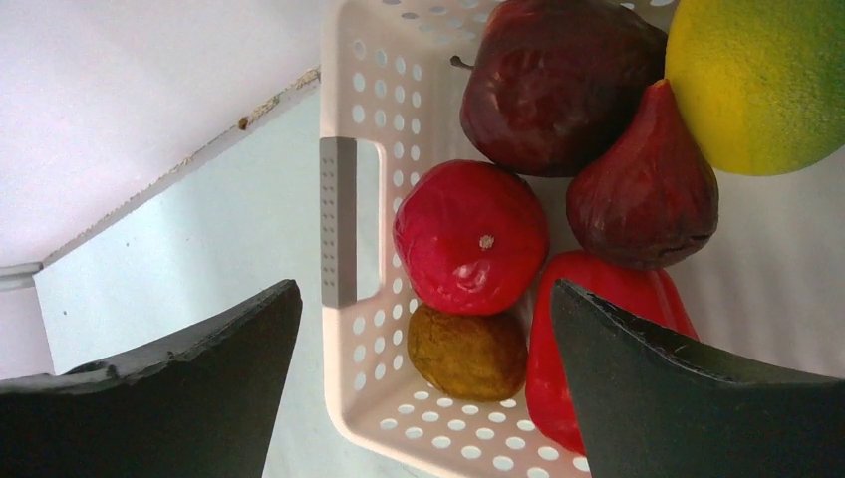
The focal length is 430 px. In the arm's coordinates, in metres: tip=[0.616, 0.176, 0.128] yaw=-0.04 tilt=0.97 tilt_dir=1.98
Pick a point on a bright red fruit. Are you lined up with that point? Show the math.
Bright red fruit: at (470, 226)
Where the gripper would land if it went straight down: (471, 278)
Gap right in the picture ~ 0.000 m
Gap up in the picture ~ 0.021 m
Picture right, in the arm's axes = (cos(yaw), sin(yaw)) = (cos(-0.04), sin(-0.04)) = (0.999, -0.040)
Picture up, in the arm's axes = (-sin(yaw), cos(yaw)) = (0.040, 0.999)
Move = gap right * picture right + gap up * picture up = 0.000 * (0.999, -0.040) + 0.021 * (0.040, 0.999) = (0.001, 0.021) m
Target = tip + move = (0.616, 0.176) + (0.001, 0.021) = (0.617, 0.197) m
Length of the move = sqrt(0.001**2 + 0.021**2) = 0.021 m
Lined up (within 0.02 m)? 0.021 >= 0.02, so no
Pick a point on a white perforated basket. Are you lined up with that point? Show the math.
White perforated basket: at (392, 92)
Where the gripper would land if it went straight down: (471, 278)
Gap right in the picture ~ -0.054 m
Gap up in the picture ~ 0.089 m
Picture right, in the arm's axes = (cos(yaw), sin(yaw)) = (cos(-0.04), sin(-0.04)) = (0.999, -0.040)
Picture up, in the arm's axes = (-sin(yaw), cos(yaw)) = (0.040, 0.999)
Move = gap right * picture right + gap up * picture up = -0.054 * (0.999, -0.040) + 0.089 * (0.040, 0.999) = (-0.050, 0.091) m
Target = tip + move = (0.616, 0.176) + (-0.050, 0.091) = (0.566, 0.267) m
Length of the move = sqrt((-0.050)**2 + 0.091**2) = 0.104 m
Lined up (within 0.02 m)? 0.104 >= 0.02, so no
